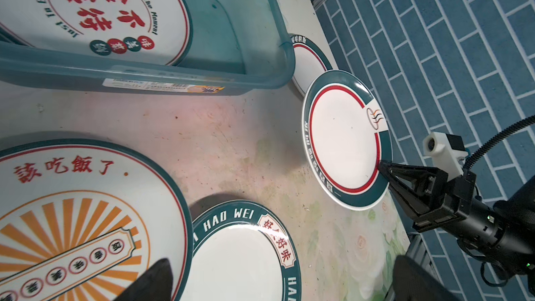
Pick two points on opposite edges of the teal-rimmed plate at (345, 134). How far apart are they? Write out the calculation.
Physical size: about 17.1 cm
Edges: (337, 70), (356, 209)
Size in pixels = sqrt((356 - 337)^2 + (209 - 70)^2) = 140 px
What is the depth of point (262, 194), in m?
0.335
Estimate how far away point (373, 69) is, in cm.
66.8
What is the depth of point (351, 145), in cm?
32.2
